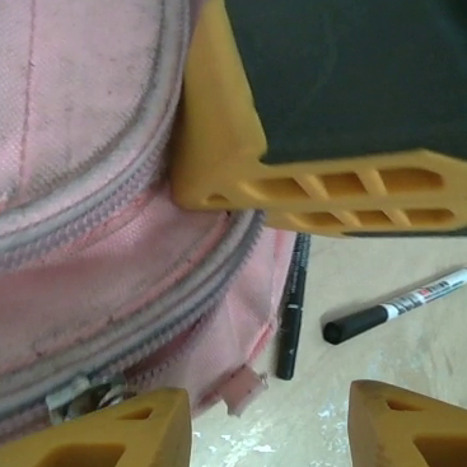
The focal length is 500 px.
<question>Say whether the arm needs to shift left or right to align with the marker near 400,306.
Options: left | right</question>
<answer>right</answer>
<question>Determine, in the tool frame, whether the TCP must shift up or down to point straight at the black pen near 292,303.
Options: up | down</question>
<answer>down</answer>
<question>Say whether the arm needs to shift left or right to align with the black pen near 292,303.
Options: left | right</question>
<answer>right</answer>
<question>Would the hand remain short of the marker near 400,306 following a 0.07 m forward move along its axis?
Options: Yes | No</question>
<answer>Yes</answer>
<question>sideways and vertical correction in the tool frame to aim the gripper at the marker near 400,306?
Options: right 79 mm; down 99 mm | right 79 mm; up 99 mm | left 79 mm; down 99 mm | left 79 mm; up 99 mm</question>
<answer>right 79 mm; down 99 mm</answer>
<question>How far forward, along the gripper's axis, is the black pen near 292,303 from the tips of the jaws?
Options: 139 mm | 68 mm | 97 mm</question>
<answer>139 mm</answer>
